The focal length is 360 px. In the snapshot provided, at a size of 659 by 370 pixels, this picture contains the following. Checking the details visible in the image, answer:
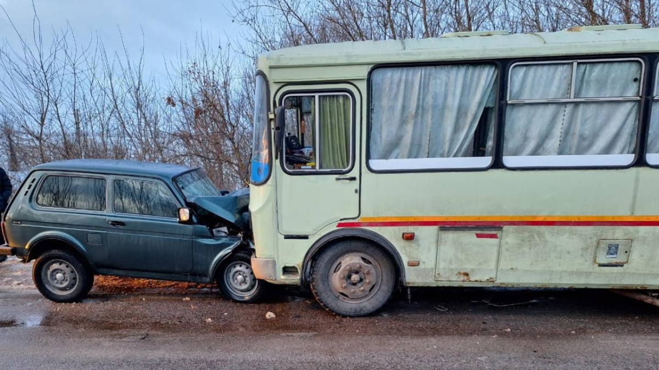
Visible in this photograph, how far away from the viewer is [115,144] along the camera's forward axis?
10969 mm

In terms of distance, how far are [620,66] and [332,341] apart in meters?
3.97

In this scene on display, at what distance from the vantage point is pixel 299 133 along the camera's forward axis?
13.3 feet

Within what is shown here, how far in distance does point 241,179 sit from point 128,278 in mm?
5734

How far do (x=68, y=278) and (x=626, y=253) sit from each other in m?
6.49

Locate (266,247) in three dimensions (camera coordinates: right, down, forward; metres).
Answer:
(-0.72, 0.70, 4.03)

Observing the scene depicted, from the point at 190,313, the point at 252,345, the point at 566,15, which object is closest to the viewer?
the point at 252,345

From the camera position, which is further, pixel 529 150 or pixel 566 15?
pixel 566 15

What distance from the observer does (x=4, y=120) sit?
9938 millimetres

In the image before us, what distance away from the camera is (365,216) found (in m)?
3.90

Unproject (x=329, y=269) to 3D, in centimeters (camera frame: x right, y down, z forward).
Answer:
(0, 96, 407)

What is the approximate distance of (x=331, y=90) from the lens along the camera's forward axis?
151 inches

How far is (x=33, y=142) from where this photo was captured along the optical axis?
1015 centimetres

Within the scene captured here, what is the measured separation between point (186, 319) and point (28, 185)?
2783mm

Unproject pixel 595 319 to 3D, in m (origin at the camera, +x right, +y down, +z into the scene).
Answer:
(2.96, 1.50, 3.98)

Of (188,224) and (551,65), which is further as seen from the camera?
(188,224)

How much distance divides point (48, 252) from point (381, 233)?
422 cm

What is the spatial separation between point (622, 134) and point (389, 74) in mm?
2425

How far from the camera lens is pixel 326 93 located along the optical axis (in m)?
3.85

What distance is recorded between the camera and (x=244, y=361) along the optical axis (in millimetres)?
3227

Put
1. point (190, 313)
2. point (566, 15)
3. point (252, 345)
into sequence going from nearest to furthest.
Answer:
1. point (252, 345)
2. point (190, 313)
3. point (566, 15)

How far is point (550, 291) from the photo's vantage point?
16.1ft
